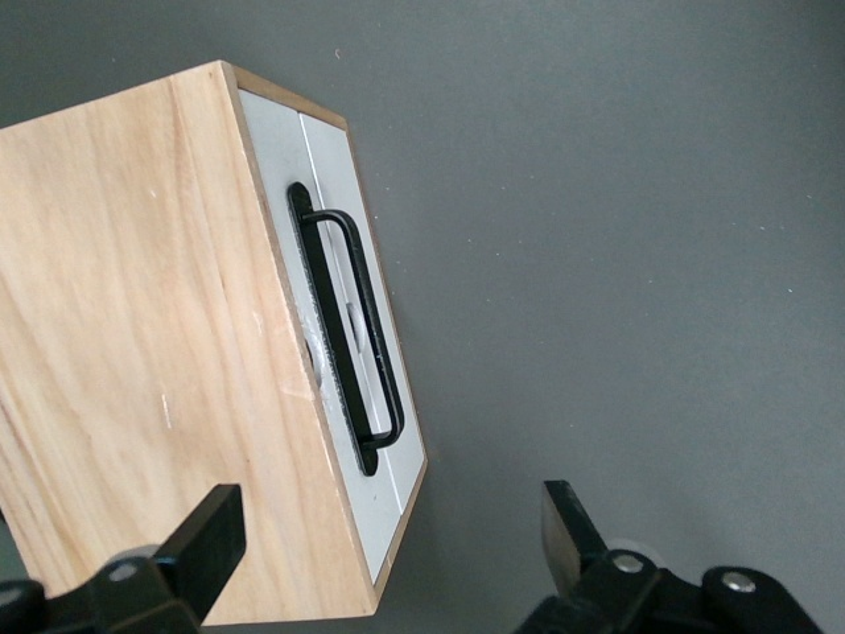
- For alignment with the handle at (374, 329), what lateral step should the arm take, in centimetres? Tell me briefly.
- 2.5 cm to the left, more or less.
- How far does the handle at (374, 329) lie from the point of view of this shot, in centimetres? Tell me briefly.
- About 34.6 cm from the camera.
